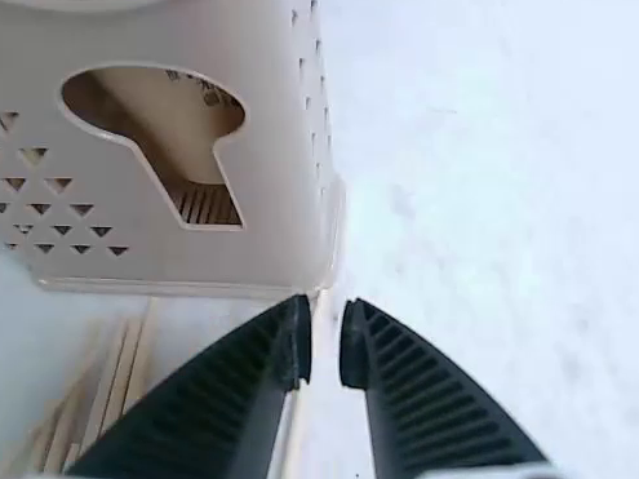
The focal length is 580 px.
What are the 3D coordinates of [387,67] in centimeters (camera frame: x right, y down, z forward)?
(3.9, -9.8, 33.1)

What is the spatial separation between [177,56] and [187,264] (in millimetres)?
119

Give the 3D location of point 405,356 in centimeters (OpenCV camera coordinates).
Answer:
(1.7, 2.4, 11.6)

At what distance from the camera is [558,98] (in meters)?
0.31

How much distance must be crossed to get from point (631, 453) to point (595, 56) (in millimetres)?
217

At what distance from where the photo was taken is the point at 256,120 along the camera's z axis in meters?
0.16

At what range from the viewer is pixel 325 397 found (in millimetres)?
230

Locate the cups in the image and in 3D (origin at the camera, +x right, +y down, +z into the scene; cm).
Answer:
[165, 132], at (-4.6, -3.2, 17.9)

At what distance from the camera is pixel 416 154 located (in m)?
0.29

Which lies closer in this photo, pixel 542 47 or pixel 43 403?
pixel 43 403

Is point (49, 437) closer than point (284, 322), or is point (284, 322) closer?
point (284, 322)

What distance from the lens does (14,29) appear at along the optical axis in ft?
0.45

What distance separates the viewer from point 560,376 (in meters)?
0.23

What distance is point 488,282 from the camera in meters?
0.25

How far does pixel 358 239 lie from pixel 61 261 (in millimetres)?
128

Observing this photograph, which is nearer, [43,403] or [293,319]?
[293,319]

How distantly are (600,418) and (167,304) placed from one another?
7.14 inches

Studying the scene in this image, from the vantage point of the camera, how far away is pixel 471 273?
0.25m
